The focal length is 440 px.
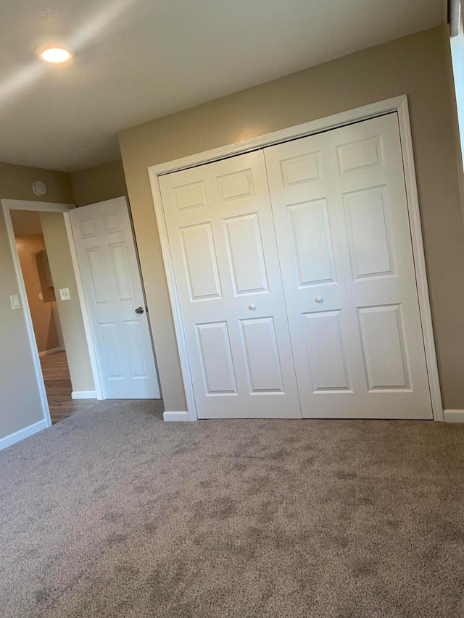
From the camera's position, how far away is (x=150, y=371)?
4379 millimetres

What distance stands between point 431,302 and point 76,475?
2507 millimetres

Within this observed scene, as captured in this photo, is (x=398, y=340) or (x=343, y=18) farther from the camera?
(x=398, y=340)

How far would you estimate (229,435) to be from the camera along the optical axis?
123 inches

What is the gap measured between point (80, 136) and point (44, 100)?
779 mm

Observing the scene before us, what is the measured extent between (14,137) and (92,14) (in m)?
1.65

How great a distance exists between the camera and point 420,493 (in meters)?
2.04

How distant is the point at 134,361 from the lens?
4.44 meters

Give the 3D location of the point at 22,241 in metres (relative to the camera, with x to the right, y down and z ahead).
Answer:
(-4.01, -1.29, 8.40)

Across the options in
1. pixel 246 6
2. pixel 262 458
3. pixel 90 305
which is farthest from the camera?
pixel 90 305

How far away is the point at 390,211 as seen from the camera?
2.76 meters

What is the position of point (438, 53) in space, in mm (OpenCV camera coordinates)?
(1195, -1474, 2529)

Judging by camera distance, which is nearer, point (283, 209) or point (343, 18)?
point (343, 18)

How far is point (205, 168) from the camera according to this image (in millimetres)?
3215

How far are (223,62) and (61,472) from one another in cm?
277

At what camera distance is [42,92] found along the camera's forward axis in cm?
255

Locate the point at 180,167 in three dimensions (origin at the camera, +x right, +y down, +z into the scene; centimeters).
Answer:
(-38, -106, 327)

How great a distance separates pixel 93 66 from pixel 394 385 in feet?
8.67

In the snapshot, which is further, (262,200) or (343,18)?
(262,200)

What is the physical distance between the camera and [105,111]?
3.00 m

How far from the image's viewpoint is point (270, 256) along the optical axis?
3.12 meters

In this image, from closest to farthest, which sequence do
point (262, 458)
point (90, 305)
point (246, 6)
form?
point (246, 6) → point (262, 458) → point (90, 305)

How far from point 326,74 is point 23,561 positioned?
3.18 metres
